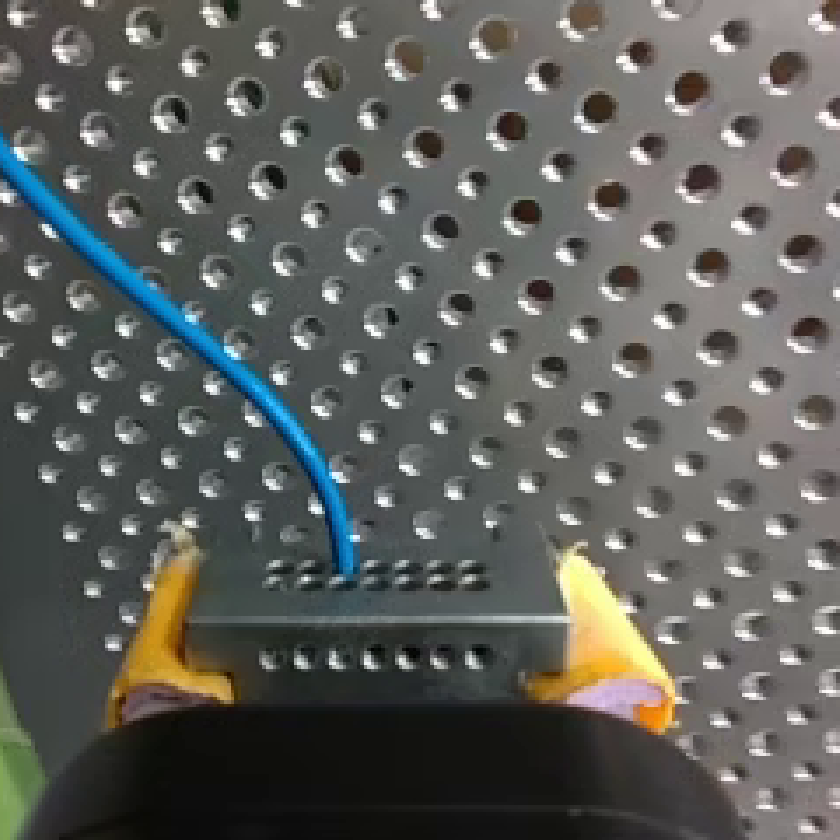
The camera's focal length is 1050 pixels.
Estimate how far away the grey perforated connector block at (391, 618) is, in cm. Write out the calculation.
Actual span ≈ 4.0 cm
Edge pixels: (189, 628), (564, 610)
Span in the image = √((564 − 189)² + (628 − 610)²) = 375 px
Distance from the camera = focal length × actual span / span in the image = 1050 × 4.0 / 375 = 11.2 cm
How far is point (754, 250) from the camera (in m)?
0.245
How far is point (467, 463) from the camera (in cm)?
28.3
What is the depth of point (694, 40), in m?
0.229
